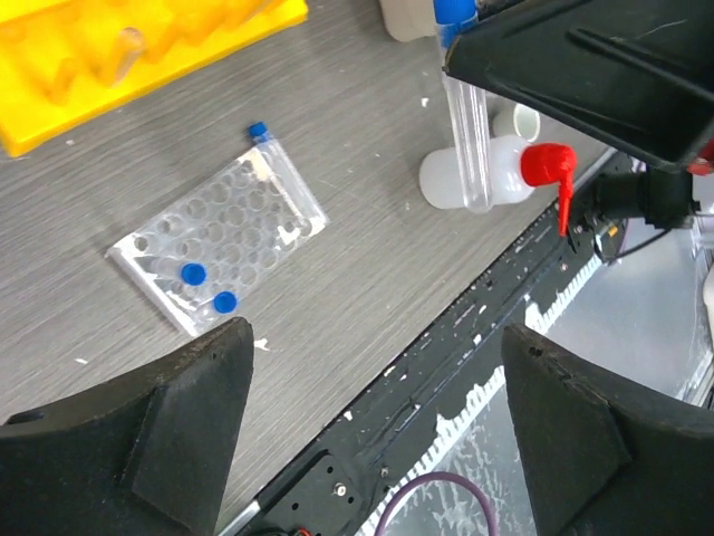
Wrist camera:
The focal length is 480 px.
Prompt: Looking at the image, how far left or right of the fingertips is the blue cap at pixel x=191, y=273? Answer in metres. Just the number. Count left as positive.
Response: 0.105

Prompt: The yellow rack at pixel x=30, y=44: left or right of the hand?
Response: left

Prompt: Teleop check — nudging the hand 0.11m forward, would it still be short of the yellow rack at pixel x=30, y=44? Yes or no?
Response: yes

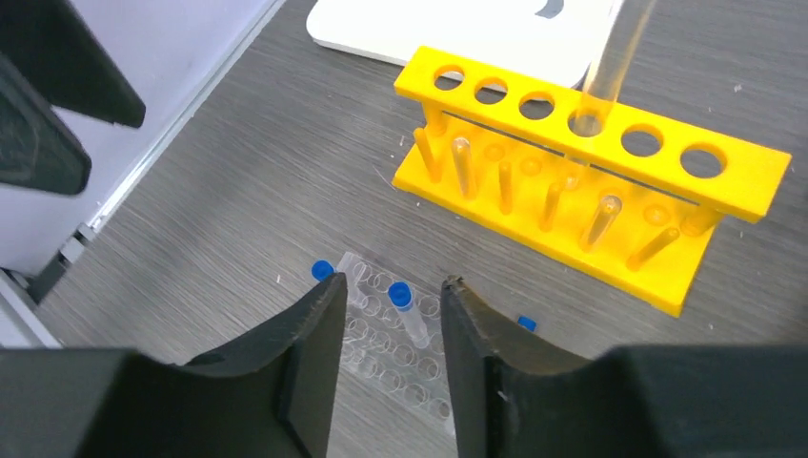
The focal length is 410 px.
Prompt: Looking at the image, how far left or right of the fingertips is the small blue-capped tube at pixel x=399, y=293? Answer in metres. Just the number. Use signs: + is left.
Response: -0.004

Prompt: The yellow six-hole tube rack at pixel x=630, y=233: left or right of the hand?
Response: right

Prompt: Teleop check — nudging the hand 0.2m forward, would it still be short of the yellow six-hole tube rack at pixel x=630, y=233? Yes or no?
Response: no

